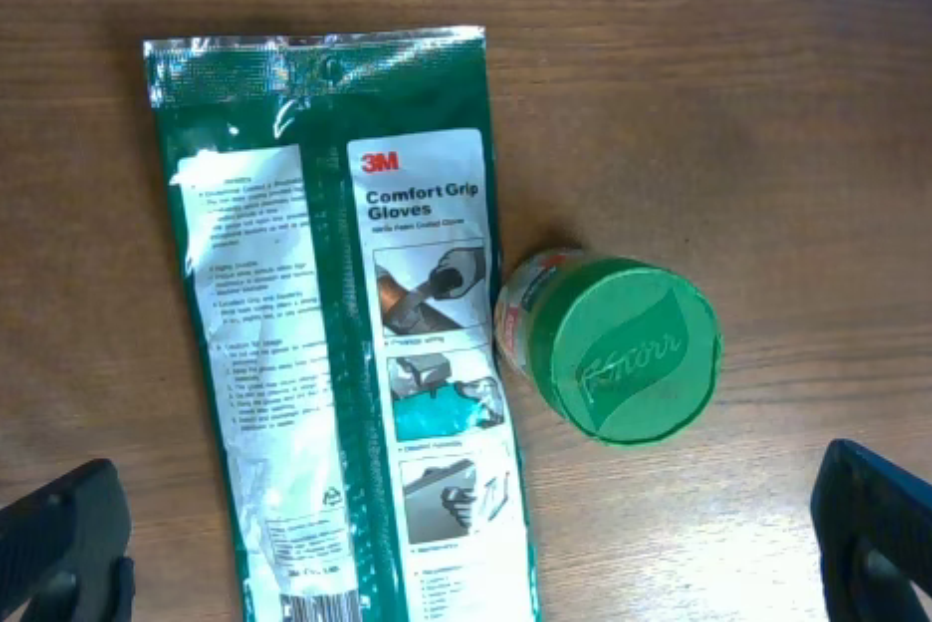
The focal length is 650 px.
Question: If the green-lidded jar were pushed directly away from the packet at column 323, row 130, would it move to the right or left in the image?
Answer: Right.

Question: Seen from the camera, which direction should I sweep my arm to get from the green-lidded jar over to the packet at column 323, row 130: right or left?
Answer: Left.

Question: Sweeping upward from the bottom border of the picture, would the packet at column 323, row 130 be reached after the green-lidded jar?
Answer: Yes.

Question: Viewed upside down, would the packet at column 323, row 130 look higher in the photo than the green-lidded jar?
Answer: No.

